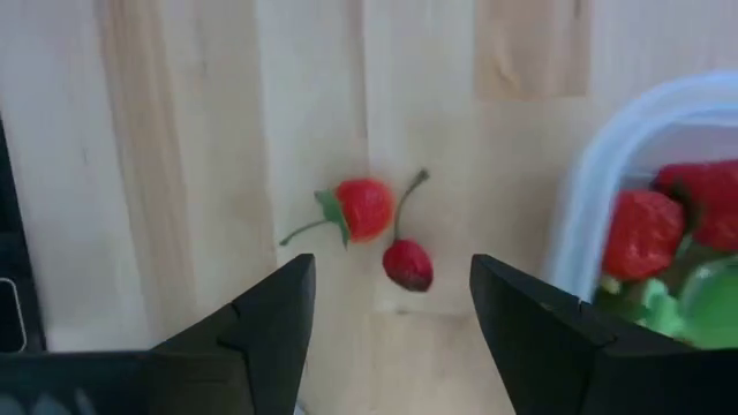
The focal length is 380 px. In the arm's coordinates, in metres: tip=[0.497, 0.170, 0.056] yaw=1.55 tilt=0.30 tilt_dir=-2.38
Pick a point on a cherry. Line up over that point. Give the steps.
Cherry: pixel (406, 265)
Spot straight below the gripper: (420, 231)
Gap right in the picture ~ -0.005 m
Gap up in the picture ~ -0.012 m
Picture right, in the arm's axes = (cos(yaw), sin(yaw)) = (cos(1.55), sin(1.55)) = (0.021, 1.000)
Picture up, in the arm's axes = (-sin(yaw), cos(yaw)) = (-1.000, 0.021)
Move = gap right * picture right + gap up * picture up = -0.005 * (0.021, 1.000) + (-0.012) * (-1.000, 0.021) = (0.012, -0.005) m
New position = tip + move = (0.497, 0.170) + (0.012, -0.005) = (0.509, 0.165) m
Distance to move = sqrt(0.012**2 + (-0.005)**2) = 0.013 m
Lined up to begin with (within 0.02 m)? 0.013 < 0.02, so yes
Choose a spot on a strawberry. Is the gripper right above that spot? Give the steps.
Strawberry: pixel (363, 208)
Spot straight below the gripper: (420, 231)
Gap right in the picture ~ -0.021 m
Gap up in the picture ~ 0.012 m
Picture right, in the arm's axes = (cos(yaw), sin(yaw)) = (cos(1.55), sin(1.55)) = (0.021, 1.000)
Picture up, in the arm's axes = (-sin(yaw), cos(yaw)) = (-1.000, 0.021)
Move = gap right * picture right + gap up * picture up = -0.021 * (0.021, 1.000) + 0.012 * (-1.000, 0.021) = (-0.012, -0.021) m
New position = tip + move = (0.497, 0.170) + (-0.012, -0.021) = (0.485, 0.149) m
Distance to move = sqrt((-0.012)**2 + (-0.021)**2) = 0.024 m
Lined up (within 0.02 m)? 0.024 >= 0.02, so no
